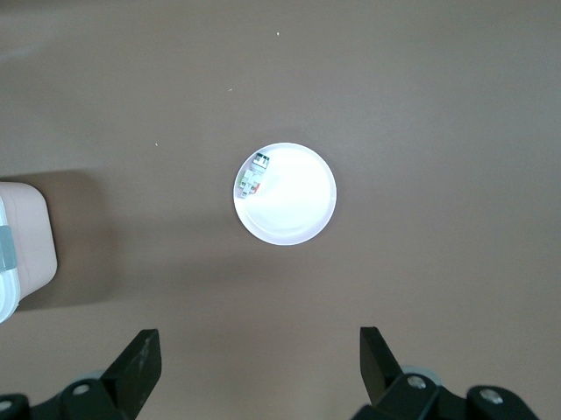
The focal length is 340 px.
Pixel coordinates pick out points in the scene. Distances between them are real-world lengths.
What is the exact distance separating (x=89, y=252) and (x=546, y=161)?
866 mm

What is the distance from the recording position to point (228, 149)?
61.8 cm

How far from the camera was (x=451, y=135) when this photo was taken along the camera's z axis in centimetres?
61.1

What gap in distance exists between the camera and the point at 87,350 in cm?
66.1

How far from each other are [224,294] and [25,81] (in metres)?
0.531

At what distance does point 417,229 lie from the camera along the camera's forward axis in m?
0.630

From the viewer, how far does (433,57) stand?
59.7 centimetres

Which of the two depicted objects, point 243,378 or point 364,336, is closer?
point 364,336

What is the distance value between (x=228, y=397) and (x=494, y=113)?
2.421 feet

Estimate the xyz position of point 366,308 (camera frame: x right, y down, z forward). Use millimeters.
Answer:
(161, 186, 647)

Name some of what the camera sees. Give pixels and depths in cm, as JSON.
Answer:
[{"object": "pink plate", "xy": [306, 205], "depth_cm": 62.2}]

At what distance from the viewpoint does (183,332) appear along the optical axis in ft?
2.151

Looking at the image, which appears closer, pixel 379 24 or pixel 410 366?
pixel 379 24

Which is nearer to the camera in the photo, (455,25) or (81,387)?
(81,387)

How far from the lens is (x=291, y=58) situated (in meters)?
0.599

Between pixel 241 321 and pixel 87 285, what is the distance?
0.304m

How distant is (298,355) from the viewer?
65.8cm

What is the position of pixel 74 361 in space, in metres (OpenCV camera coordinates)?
(-0.412, 0.298, 0.664)
